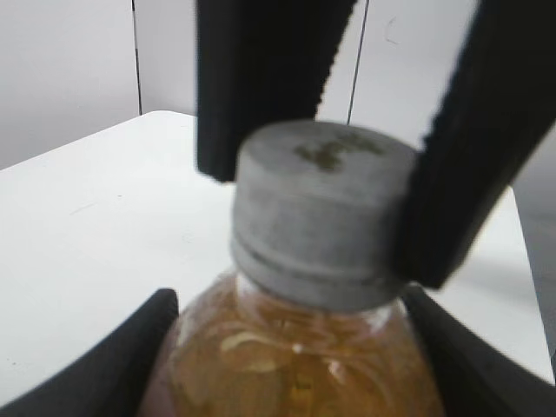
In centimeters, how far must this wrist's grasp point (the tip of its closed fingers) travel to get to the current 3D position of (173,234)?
30.7

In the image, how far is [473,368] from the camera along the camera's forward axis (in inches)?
3.11

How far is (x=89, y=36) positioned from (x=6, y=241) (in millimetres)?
365

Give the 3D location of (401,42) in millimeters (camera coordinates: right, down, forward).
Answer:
(159, -195, 552)

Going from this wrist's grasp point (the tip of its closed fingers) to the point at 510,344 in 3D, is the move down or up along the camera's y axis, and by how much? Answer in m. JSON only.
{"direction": "down", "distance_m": 0.072}

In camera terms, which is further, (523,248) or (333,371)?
(523,248)

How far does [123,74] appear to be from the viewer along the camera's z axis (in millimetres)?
704

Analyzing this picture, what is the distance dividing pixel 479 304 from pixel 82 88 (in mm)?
596

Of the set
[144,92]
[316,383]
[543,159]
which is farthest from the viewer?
[144,92]

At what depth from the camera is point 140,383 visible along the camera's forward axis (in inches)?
3.52

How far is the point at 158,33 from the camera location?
676 mm

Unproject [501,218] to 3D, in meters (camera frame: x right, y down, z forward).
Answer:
(0.246, 0.027, 0.474)

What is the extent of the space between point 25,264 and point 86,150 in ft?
0.845

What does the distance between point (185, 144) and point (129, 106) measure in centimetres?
18.7

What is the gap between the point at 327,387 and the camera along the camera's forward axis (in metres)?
0.074

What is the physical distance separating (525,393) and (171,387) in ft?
0.201

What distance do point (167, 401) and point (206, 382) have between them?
0.033 ft

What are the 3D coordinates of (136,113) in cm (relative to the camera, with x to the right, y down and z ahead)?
(-24.9, -14.3, 75.7)

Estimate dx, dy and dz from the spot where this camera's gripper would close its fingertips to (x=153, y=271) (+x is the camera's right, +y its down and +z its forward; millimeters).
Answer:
(-107, 29, 239)

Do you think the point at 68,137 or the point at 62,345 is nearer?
the point at 62,345

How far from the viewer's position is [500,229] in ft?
1.486

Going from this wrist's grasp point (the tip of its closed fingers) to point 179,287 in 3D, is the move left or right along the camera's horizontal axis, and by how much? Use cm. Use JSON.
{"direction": "left", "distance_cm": 8.2}

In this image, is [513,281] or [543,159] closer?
[513,281]

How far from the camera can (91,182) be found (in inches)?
19.67

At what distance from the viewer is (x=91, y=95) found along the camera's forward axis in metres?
0.663

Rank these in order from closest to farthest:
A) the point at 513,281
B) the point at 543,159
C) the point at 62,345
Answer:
the point at 62,345, the point at 513,281, the point at 543,159

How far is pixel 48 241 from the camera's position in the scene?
0.390 meters
